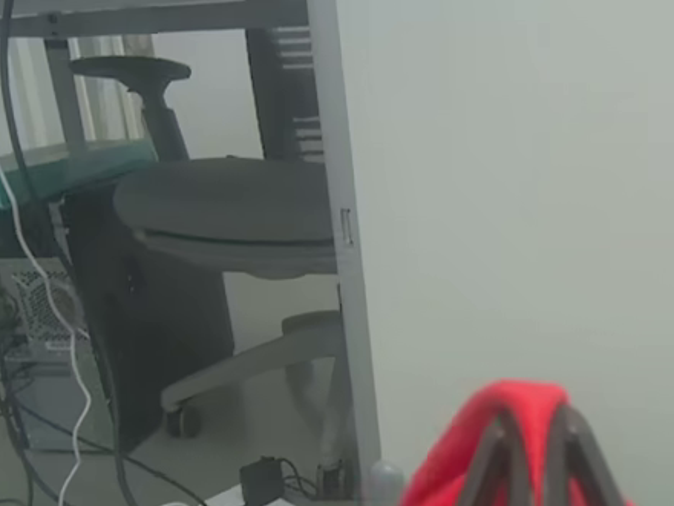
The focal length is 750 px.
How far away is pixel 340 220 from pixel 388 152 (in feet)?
0.268

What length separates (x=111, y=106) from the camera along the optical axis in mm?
1546

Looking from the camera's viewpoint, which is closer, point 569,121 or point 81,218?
point 569,121

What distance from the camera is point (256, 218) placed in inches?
41.64

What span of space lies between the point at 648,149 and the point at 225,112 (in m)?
1.243

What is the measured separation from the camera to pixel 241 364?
5.132 feet

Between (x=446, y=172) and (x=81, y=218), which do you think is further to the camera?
(x=81, y=218)

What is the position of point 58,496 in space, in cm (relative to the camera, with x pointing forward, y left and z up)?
(139.4, 45.3, -41.0)

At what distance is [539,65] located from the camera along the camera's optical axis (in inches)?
23.39

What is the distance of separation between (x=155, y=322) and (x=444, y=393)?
0.800 m

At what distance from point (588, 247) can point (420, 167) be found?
16.2 cm

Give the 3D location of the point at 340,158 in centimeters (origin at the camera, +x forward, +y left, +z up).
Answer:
(70.5, -0.6, 8.2)

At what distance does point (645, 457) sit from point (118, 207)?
0.828m

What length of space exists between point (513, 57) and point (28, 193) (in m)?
0.780

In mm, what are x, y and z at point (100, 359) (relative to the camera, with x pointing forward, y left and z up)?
(1289, 352, -168)

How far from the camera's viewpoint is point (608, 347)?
61.8 cm

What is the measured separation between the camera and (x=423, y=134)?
0.661 m

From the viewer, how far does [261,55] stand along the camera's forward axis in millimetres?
1439

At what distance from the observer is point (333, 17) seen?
26.73 inches

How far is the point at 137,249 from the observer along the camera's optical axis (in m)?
1.335
